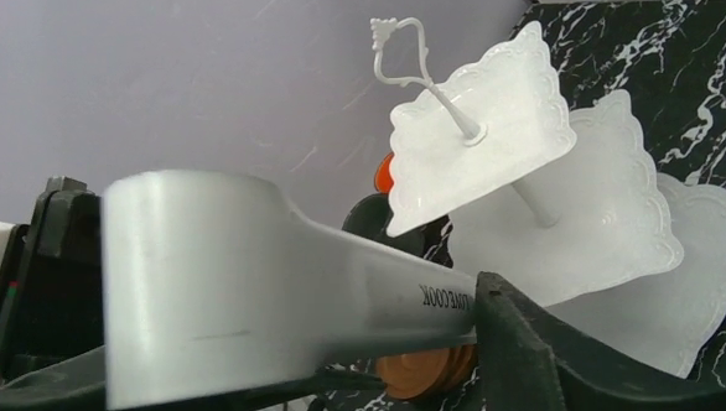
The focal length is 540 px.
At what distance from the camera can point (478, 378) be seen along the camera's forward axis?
58.2 centimetres

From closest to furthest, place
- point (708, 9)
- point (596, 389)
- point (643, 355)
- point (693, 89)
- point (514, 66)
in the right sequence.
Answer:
point (596, 389)
point (514, 66)
point (643, 355)
point (693, 89)
point (708, 9)

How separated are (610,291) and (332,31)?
0.538 m

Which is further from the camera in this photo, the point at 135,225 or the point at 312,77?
the point at 312,77

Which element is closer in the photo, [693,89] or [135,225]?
[135,225]

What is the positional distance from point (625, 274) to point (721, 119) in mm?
296

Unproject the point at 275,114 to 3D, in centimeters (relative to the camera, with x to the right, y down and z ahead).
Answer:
(-12.7, -13.4, 80.6)

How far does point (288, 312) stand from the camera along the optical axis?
0.073 m

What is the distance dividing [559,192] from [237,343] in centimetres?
44.9

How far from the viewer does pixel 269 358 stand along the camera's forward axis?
0.069 m

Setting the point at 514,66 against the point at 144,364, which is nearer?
the point at 144,364

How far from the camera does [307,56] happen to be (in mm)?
806

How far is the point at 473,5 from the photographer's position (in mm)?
921

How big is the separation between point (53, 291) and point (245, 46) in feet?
2.082

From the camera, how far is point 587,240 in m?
0.426

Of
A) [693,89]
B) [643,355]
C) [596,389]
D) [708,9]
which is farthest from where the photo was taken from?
[708,9]

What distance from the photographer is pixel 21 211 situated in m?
0.683

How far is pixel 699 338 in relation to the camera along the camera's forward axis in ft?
1.424

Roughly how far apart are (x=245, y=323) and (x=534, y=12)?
951mm

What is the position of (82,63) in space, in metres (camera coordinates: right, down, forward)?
(-0.339, -0.172, 0.673)

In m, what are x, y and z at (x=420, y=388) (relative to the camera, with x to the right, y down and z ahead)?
(0.064, 0.203, 0.588)

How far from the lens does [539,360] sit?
8.0 cm

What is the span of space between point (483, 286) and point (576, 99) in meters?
0.666
